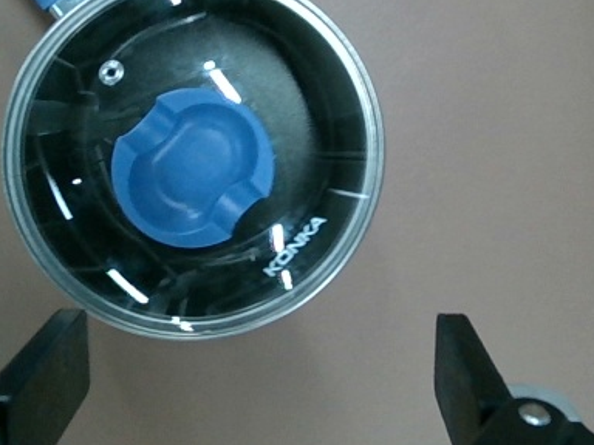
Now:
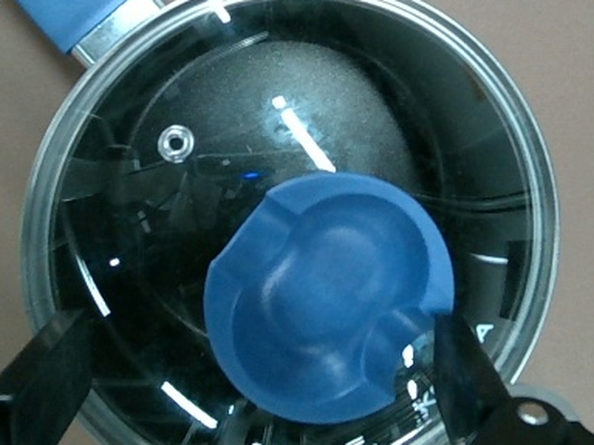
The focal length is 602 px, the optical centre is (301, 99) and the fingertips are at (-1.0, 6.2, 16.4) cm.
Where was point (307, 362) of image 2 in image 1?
[178, 212]
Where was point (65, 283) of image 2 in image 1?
[37, 193]
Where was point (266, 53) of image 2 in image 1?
[202, 28]
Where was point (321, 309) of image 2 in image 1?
[190, 178]
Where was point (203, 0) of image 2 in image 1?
out of view
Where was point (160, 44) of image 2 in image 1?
[108, 8]
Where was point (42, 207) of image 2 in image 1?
[16, 124]
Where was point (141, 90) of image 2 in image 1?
[103, 47]
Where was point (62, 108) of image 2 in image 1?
[35, 49]
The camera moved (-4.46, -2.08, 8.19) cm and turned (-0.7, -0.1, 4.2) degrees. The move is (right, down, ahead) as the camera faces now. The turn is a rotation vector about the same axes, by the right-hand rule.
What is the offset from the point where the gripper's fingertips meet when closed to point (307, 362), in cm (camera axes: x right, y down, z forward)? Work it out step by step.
Match in image 1: (178, 212)
Lens distortion: small
Corrected for the turn = (178, 212) rotated by (0.7, 0.1, -4.2) degrees = (188, 213)
Parallax in y = 213 - 362 = -149 px
Pixels from centre = 213 - 99 = 114 px
Depth = (focal length × move down - pixels from centre × move ahead) / parallax = (602 × (-2.08) - 114 × 8.19) / (-149) = (-1252.16 - 933.66) / (-149) = -2185.82 / (-149) = 14.7 cm
Right of the camera = (x - centre x) × depth / focal length = (307 - 301) × 14.7 / 602 = 0.1 cm
Down from the camera = (y - centre y) × depth / focal length = (362 - 99) × 14.7 / 602 = 6.4 cm
Offset = (right, down, depth) - fingertips = (0.1, 6.4, 14.7) - (-1.0, 6.2, 16.4) = (1.1, 0.2, -1.7) cm
Between the fingers? yes
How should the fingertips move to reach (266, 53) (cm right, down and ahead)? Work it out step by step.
Match in image 1: (202, 28)
Lens distortion: small
Corrected for the turn = (202, 28) rotated by (0.7, 0.1, -4.2) degrees = (198, 28)
Parallax in x = 198 - 266 = -68 px
Pixels from centre = 198 - 301 = -103 px
Depth = (focal length × move right - pixels from centre × move ahead) / parallax = (602 × (-4.46) - (-103) × 8.19) / (-68) = (-2684.92 - (-843.57)) / (-68) = -1841.35 / (-68) = 27.1 cm
Right of the camera = (x - centre x) × depth / focal length = (266 - 301) × 27.1 / 602 = -1.6 cm
Down from the camera = (y - centre y) × depth / focal length = (53 - 99) × 27.1 / 602 = -2.1 cm
Offset = (right, down, depth) - fingertips = (-1.6, -2.1, 27.1) - (-1.0, 6.2, 16.4) = (-0.6, -8.3, 10.7) cm
Between the fingers? no
